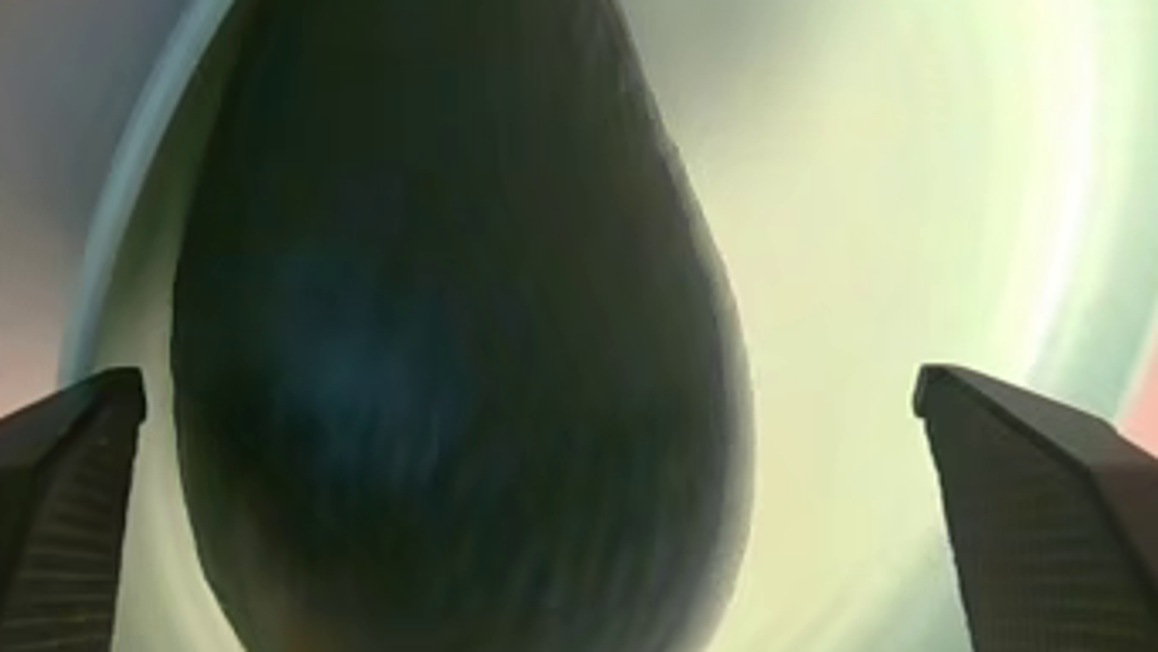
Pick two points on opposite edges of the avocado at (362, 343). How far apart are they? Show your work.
Actual span: about 5.7 cm
Edges: (175, 419), (698, 210)
Span in pixels = sqrt((698 - 175)^2 + (419 - 210)^2) = 563 px
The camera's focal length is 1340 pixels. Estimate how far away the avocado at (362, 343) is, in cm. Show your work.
Depth = focal length * actual span / span in pixels = 1340 * 5.7 / 563 = 13.6 cm
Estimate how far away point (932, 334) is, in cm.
22.9
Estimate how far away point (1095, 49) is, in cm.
22.0
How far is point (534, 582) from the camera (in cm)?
13.1
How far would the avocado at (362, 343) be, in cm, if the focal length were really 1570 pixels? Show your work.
Depth = focal length * actual span / span in pixels = 1570 * 5.7 / 563 = 15.9 cm
